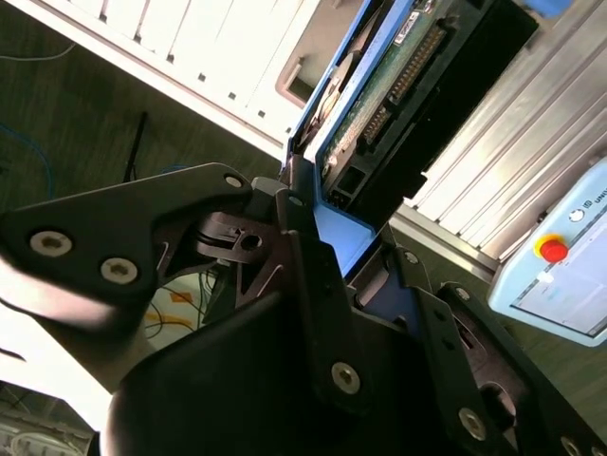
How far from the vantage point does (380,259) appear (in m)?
0.13

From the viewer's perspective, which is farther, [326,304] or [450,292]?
[450,292]

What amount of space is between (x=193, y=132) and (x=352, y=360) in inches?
53.10

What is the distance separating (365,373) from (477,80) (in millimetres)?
88

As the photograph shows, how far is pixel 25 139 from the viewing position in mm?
1366

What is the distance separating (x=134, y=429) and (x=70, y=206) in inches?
1.81

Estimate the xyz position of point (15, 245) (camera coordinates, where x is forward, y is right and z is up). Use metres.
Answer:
(0.063, -0.049, -0.003)

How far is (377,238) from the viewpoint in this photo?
0.450 feet

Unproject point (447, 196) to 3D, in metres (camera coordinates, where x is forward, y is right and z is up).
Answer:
(0.497, 0.192, 0.040)

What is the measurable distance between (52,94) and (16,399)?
1.75 m

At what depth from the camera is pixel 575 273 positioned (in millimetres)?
503

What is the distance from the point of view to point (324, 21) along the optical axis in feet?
1.29

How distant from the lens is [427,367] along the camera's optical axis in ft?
0.26

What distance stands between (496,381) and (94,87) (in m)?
1.47

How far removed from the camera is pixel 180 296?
1.52m

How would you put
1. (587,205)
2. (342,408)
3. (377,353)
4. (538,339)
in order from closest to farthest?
(342,408) < (377,353) < (587,205) < (538,339)

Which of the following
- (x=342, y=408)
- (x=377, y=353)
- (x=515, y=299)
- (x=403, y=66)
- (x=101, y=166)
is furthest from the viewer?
(x=101, y=166)

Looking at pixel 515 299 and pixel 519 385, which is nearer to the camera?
pixel 519 385

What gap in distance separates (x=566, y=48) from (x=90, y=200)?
1.630ft

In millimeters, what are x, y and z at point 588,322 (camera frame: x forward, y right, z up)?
(554, 427, -144)

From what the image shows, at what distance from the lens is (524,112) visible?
0.44 metres

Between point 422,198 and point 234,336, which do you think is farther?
point 422,198

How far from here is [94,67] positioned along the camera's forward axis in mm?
1218
